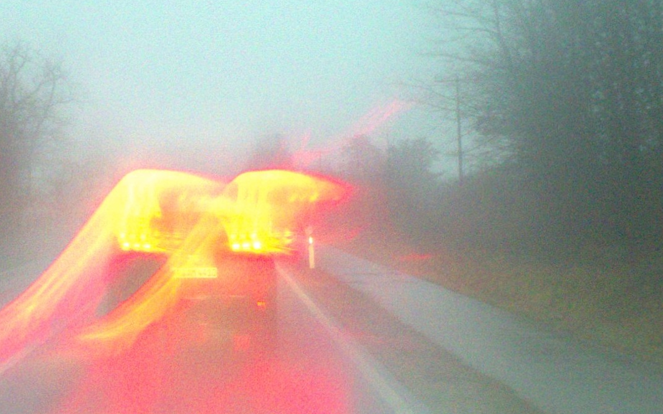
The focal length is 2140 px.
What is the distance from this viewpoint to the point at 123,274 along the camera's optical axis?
20.8 meters

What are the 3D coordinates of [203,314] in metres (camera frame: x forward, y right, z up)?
(20.67, -1.24, -1.03)

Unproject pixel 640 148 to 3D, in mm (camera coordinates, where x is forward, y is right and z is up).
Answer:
(57688, 8295, 1562)

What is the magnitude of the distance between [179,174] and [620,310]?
13375mm

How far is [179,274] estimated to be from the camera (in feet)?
67.7

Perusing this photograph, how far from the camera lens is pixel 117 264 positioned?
20.7 m

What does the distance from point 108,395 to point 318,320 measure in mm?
2170

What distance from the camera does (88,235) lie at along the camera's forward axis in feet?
67.9

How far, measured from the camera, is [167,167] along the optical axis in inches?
812

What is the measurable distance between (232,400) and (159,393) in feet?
2.35

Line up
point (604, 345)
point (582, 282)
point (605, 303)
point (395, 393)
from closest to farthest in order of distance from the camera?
point (395, 393) < point (604, 345) < point (605, 303) < point (582, 282)

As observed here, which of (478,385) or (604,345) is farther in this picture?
(604,345)

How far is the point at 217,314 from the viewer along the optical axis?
20.7m

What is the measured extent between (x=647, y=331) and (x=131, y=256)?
10.6m

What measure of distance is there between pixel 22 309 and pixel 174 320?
149 centimetres

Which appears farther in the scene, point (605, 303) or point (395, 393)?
point (605, 303)

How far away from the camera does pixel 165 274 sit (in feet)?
67.8

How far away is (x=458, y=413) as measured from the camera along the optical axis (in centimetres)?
1706

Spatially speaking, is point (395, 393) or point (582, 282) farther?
point (582, 282)

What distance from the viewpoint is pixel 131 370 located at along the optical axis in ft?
67.9

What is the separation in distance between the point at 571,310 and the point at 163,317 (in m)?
14.2

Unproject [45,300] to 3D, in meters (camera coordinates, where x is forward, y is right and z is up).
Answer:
(20.65, -2.78, -0.90)

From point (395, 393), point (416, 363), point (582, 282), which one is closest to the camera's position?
point (395, 393)
